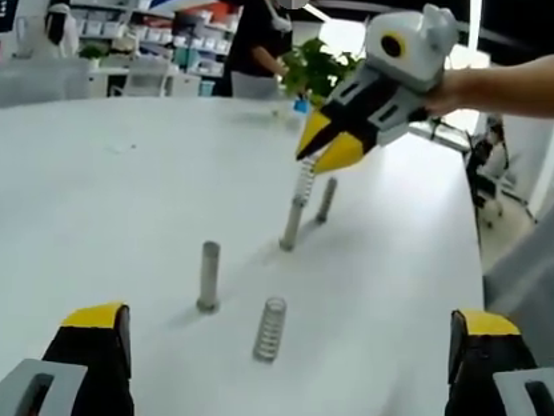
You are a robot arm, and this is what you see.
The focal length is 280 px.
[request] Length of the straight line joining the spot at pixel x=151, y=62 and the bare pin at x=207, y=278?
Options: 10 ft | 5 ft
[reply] 10 ft
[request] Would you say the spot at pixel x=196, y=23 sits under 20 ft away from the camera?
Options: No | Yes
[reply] Yes
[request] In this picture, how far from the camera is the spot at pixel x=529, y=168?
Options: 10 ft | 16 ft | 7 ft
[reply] 10 ft
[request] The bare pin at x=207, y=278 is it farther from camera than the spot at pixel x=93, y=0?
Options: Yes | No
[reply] No
